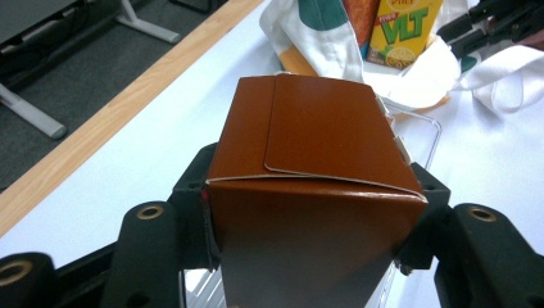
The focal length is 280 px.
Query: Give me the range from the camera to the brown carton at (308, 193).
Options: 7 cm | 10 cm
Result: 7 cm
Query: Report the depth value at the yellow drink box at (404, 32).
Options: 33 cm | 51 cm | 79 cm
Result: 33 cm
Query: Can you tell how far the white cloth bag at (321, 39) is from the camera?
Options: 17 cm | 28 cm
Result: 28 cm
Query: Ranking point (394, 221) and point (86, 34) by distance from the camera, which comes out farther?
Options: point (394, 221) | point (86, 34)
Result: point (86, 34)
